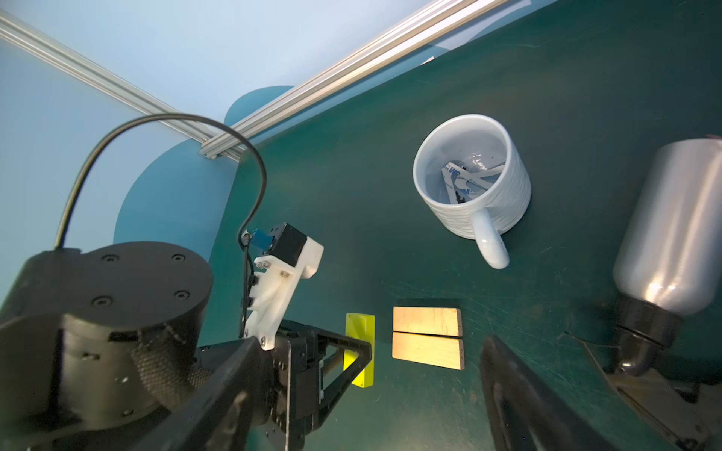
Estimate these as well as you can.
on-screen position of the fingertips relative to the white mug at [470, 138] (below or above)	below
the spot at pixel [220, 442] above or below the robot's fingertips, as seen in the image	below
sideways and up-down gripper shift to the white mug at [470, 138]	right by 11.6 centimetres and up by 2.8 centimetres
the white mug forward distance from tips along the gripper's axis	20.5 centimetres
